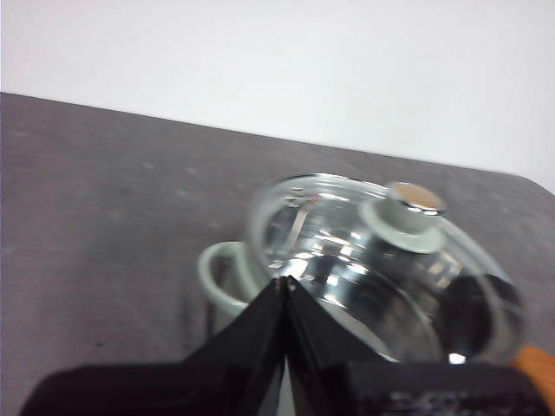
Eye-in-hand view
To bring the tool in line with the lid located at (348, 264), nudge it right.
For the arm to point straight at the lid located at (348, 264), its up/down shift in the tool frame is 124 millimeters down.
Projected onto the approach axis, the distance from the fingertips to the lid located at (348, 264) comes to 244 millimeters.
